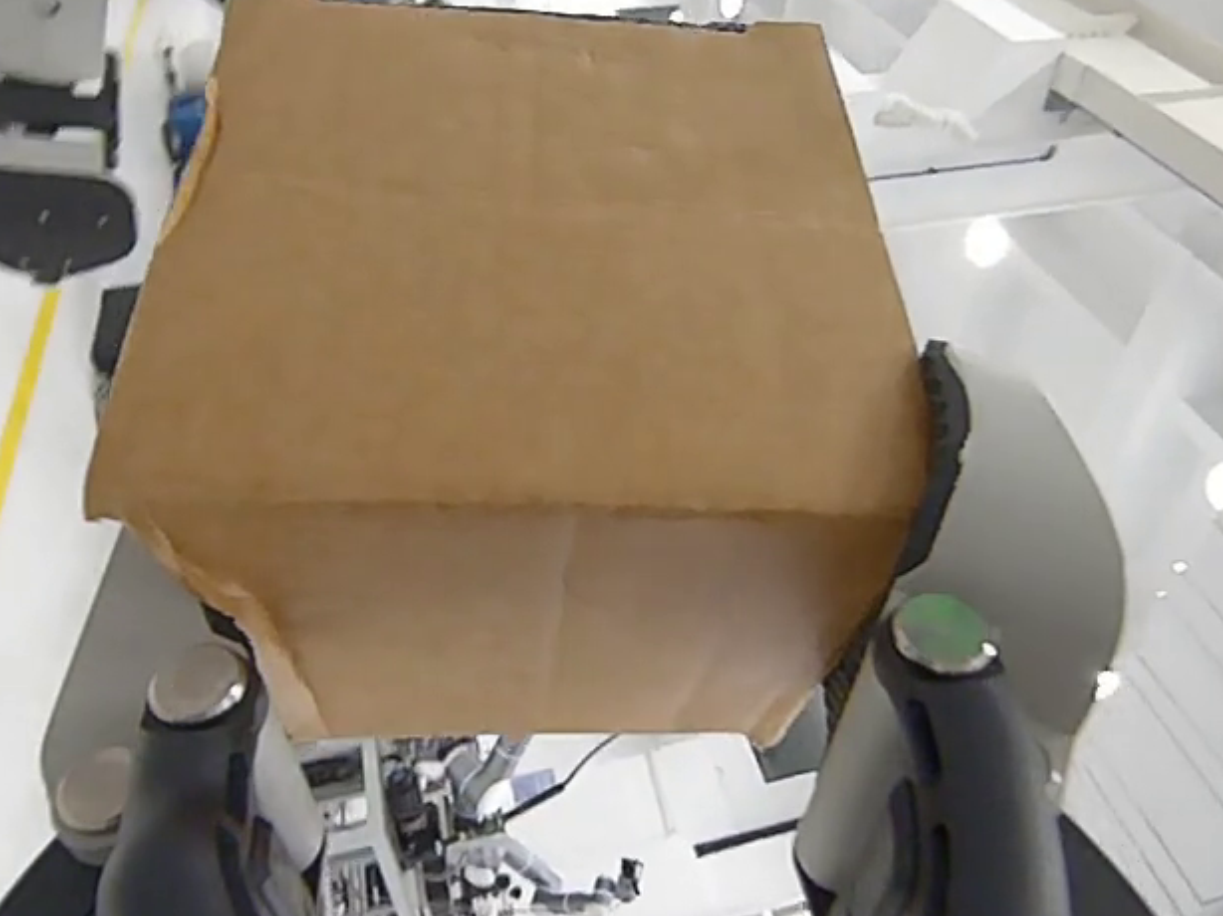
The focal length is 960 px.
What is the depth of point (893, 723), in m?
0.08
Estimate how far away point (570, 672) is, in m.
0.11
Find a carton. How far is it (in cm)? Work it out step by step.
Pixel: (504, 353)
Endpoints: (125, 349), (918, 405)
Size in the image = sqrt((918 - 125)^2 + (405 - 349)^2) = 795 px
Physical size ≈ 7.8 cm
Distance from the camera = focal length * physical size / size in the image = 960 * 7.8 / 795 = 9.4 cm
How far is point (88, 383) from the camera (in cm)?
346.7
